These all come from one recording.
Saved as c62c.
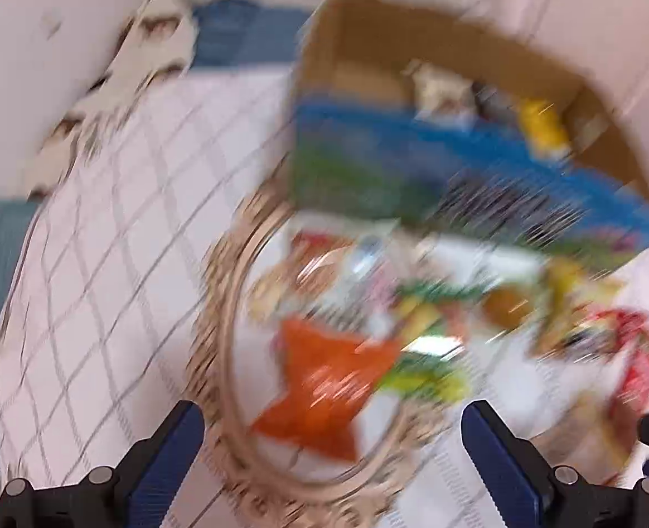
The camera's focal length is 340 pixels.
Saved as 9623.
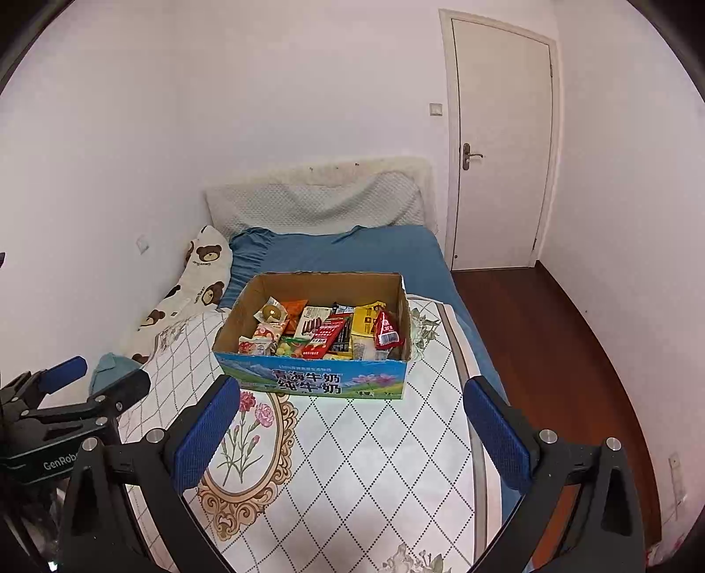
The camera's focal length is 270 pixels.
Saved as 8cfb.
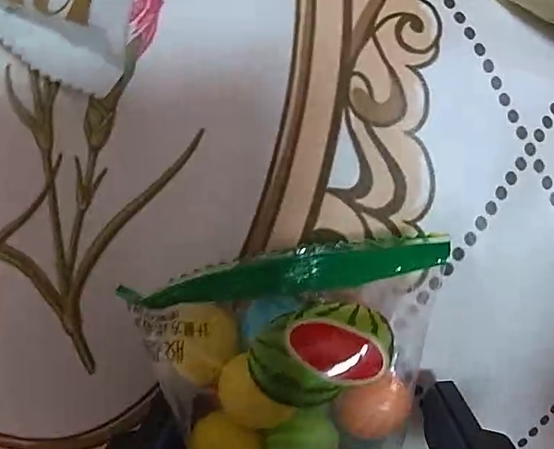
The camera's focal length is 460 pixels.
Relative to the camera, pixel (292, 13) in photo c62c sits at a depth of 1.118 meters.
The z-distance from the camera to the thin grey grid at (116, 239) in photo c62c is 0.274 meters.
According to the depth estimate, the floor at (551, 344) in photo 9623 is 1.345 meters from the camera.
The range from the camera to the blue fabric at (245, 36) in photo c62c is 1.039 meters.
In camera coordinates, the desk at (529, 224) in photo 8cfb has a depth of 0.092 meters.
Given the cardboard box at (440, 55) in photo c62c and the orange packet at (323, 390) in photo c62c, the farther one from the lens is the cardboard box.
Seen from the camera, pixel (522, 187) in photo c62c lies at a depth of 0.185 meters.
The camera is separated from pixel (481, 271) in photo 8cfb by 0.092 meters.
